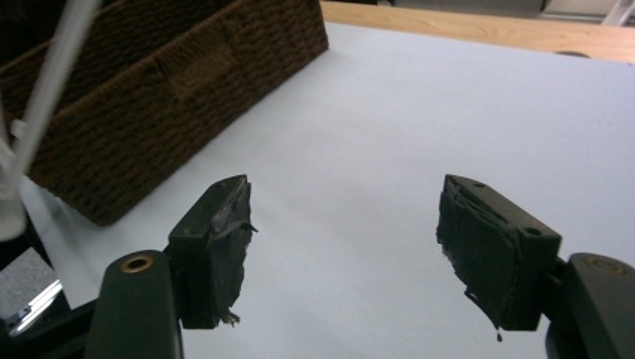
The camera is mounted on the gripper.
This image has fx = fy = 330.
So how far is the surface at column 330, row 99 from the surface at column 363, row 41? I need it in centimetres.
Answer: They're about 12.8cm apart.
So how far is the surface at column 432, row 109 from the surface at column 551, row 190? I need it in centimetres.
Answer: They're about 13.4cm apart.
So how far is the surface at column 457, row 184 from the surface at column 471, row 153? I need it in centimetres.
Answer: They're about 21.6cm apart.
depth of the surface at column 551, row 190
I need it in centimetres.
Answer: Estimated at 24.7cm.
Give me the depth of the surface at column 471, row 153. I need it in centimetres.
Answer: It's roughly 28.8cm from the lens.
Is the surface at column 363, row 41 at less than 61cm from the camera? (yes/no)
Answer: yes
